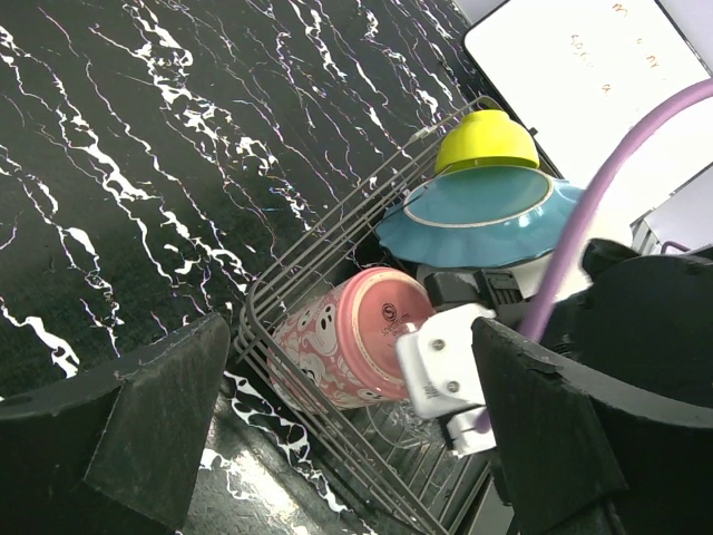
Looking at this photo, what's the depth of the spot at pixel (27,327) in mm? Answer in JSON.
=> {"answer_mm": 294}
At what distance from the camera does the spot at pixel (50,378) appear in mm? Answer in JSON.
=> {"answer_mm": 290}
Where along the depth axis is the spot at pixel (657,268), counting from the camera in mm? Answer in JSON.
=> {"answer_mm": 148}
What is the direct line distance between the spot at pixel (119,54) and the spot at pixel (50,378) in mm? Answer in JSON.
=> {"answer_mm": 302}
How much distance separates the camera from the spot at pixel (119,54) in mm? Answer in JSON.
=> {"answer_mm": 406}
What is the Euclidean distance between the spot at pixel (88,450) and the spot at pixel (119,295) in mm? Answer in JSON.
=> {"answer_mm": 295}
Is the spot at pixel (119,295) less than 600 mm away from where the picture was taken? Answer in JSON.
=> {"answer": true}
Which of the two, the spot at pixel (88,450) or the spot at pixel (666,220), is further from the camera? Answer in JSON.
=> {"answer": "spot at pixel (666,220)"}
